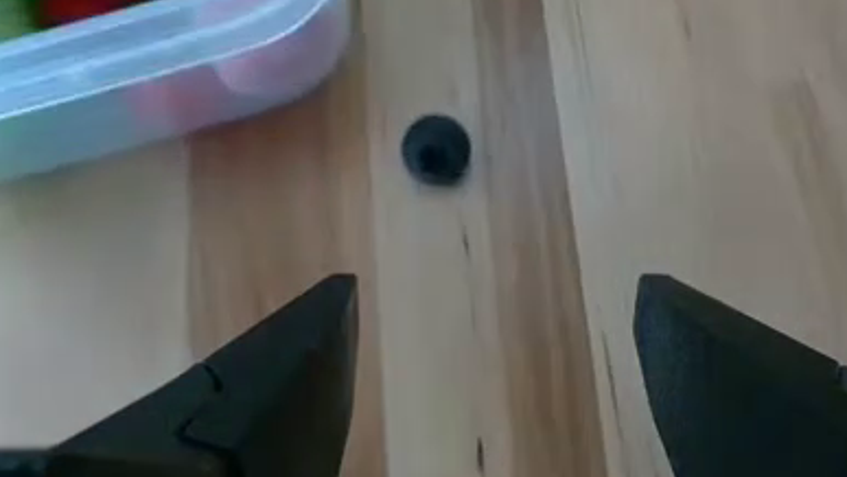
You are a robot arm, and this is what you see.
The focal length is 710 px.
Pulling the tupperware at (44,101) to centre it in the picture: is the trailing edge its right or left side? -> Left.
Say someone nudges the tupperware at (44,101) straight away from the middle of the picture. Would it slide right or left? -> Left.
